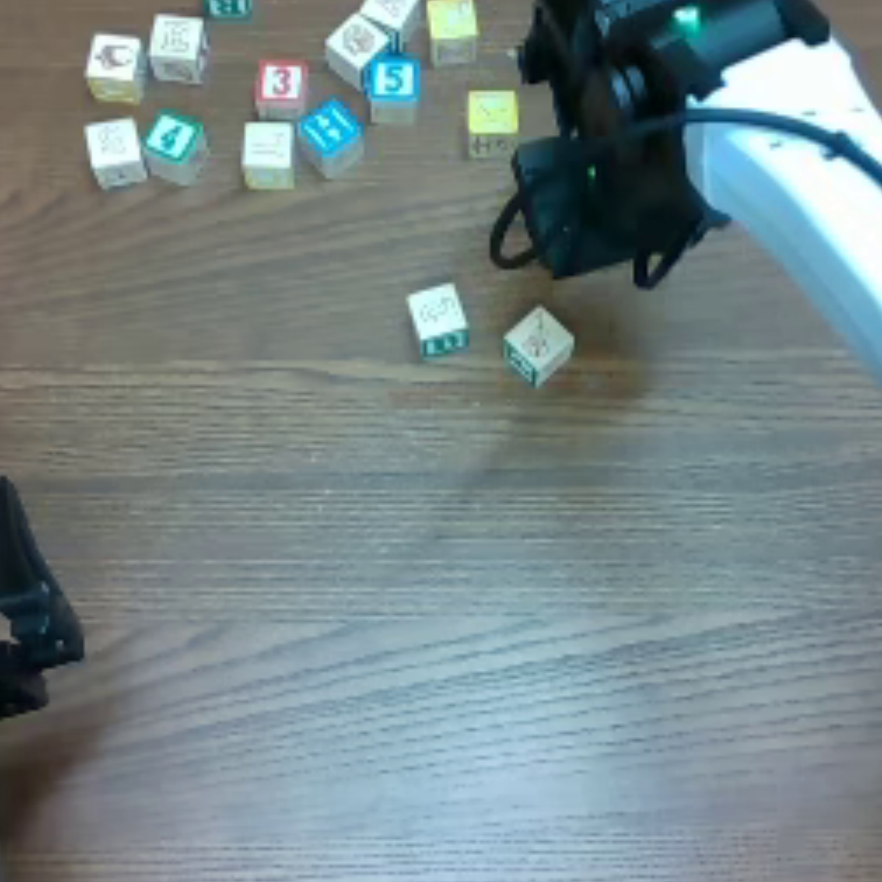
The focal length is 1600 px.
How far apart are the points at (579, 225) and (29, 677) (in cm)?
34.1
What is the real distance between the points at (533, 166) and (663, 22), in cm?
17.8
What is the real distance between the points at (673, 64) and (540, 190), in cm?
18.9
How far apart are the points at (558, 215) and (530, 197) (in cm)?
1.6
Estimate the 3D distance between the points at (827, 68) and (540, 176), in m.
0.219
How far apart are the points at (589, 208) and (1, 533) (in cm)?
31.8
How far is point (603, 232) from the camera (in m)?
0.797
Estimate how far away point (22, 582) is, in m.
0.697
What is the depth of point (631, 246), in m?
0.800
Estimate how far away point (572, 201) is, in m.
0.800
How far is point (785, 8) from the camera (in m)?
0.626
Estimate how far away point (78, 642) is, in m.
0.740
